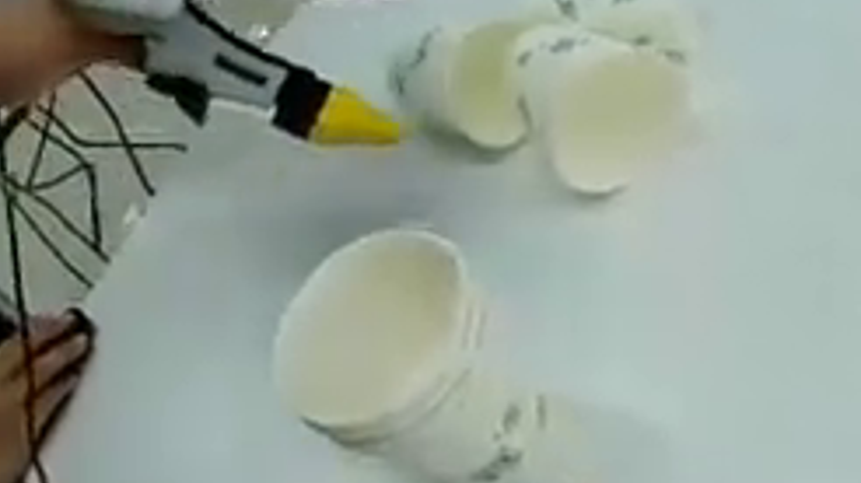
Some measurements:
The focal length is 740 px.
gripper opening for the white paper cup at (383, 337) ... 6.2 cm
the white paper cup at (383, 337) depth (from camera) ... 23.7 cm
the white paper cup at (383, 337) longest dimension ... 8.9 cm
